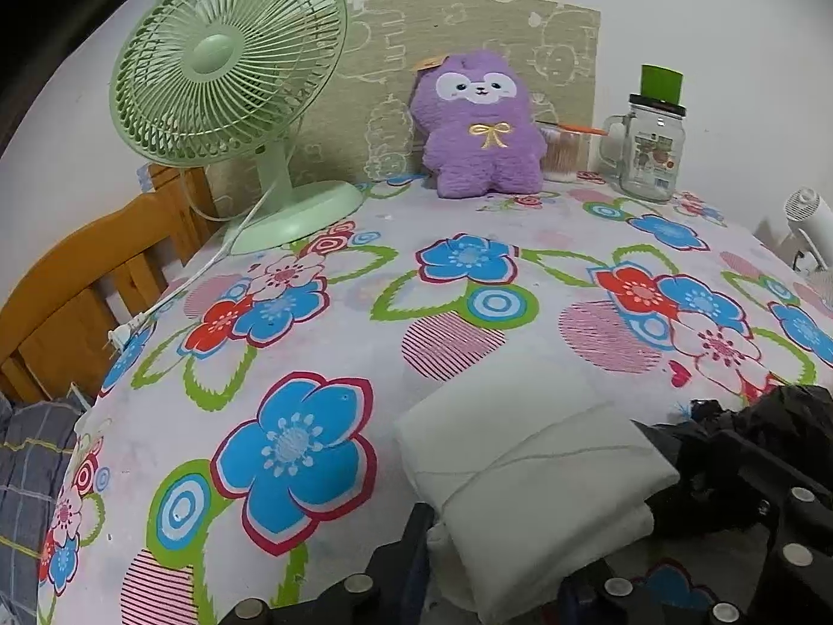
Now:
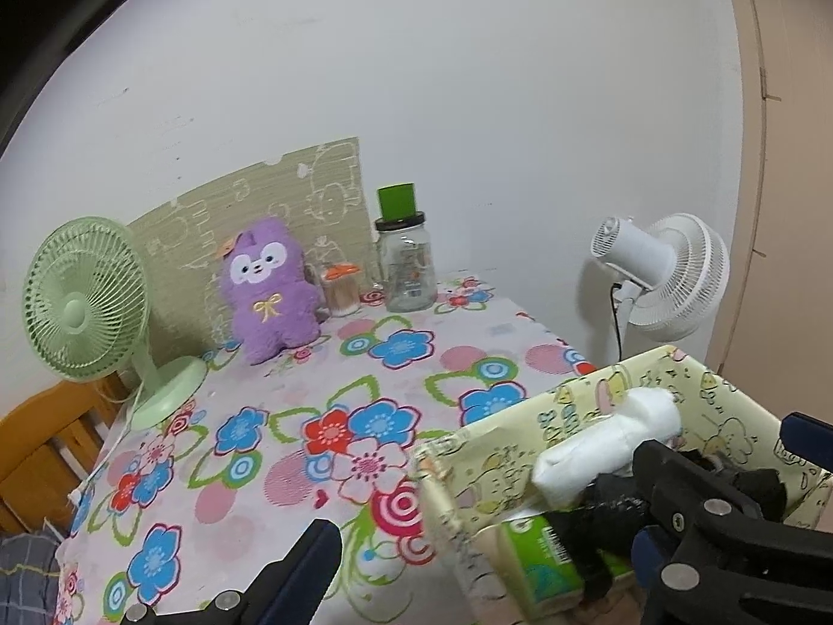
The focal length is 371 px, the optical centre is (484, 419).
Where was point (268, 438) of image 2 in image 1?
[535, 274]
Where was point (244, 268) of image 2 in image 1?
[460, 86]
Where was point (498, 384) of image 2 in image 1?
[790, 305]
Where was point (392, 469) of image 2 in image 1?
[749, 360]
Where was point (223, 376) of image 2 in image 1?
[397, 204]
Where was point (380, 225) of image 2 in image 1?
[635, 98]
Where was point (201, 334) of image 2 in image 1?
[350, 163]
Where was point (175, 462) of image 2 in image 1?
[330, 284]
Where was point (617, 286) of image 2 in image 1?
[801, 255]
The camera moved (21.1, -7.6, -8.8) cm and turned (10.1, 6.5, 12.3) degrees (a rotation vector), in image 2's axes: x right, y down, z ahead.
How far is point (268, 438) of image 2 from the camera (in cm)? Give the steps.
Same point in image 1: (535, 274)
Lens distortion: too large to triangulate
Depth ≈ 33.6 cm
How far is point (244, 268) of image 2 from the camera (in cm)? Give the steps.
Same point in image 1: (460, 86)
Lens distortion: too large to triangulate
Depth ≈ 41.7 cm
